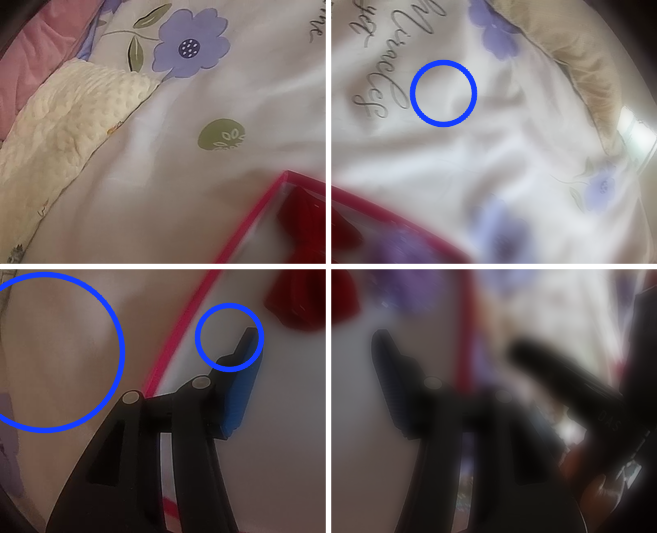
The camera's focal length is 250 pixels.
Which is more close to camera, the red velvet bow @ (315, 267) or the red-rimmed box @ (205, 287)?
the red-rimmed box
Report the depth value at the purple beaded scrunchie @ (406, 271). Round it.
8 in
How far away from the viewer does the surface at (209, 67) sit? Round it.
11 in
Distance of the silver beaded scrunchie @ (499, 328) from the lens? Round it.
9 in
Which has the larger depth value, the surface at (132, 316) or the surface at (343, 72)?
the surface at (343, 72)
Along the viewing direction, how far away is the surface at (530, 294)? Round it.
10 in
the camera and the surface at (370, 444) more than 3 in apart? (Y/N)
Y
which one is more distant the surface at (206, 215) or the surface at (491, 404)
the surface at (206, 215)
